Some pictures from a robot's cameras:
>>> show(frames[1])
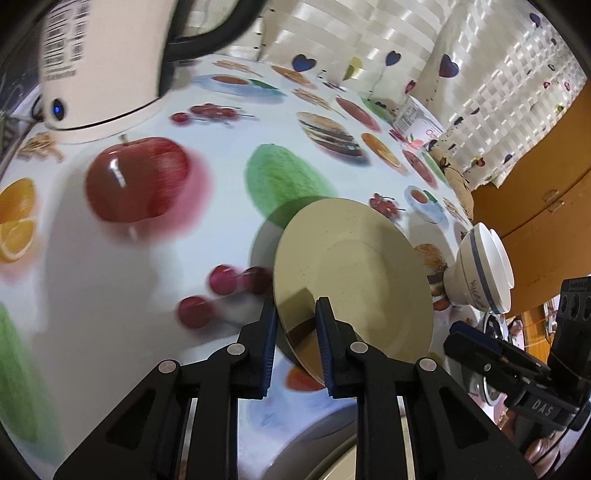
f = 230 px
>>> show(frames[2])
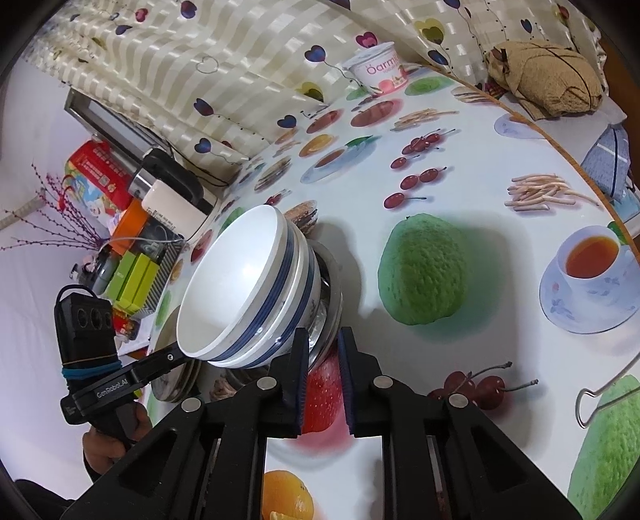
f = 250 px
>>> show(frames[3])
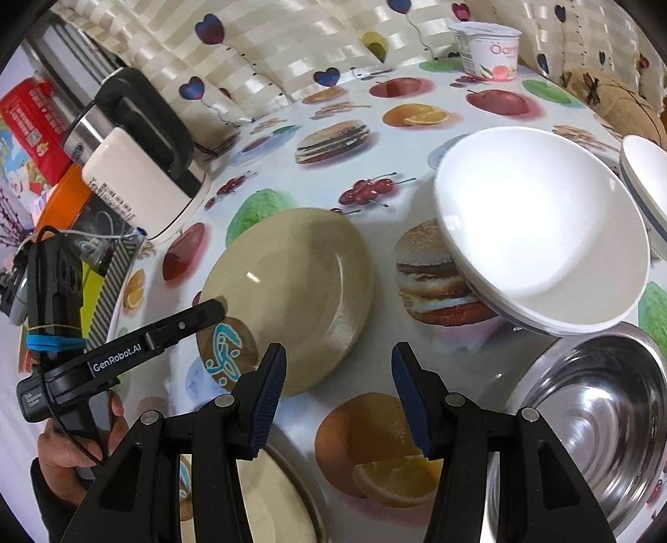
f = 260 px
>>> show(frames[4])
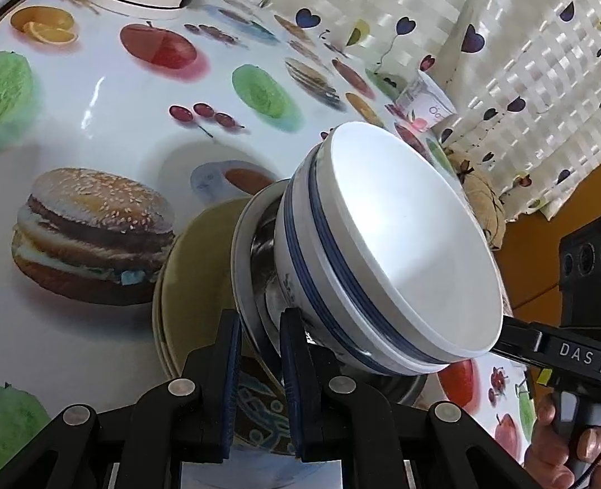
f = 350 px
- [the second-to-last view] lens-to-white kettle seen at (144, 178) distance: 0.265 m
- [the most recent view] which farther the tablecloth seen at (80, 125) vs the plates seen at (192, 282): the tablecloth
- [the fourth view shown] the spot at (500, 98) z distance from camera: 0.724 m
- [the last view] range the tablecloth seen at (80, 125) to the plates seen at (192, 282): 0.140 m
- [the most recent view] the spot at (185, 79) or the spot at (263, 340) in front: the spot at (263, 340)
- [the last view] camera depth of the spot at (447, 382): 0.301 m
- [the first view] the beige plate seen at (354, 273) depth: 0.157 m
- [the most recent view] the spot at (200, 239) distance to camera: 0.166 m
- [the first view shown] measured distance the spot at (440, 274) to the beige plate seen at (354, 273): 0.163 m
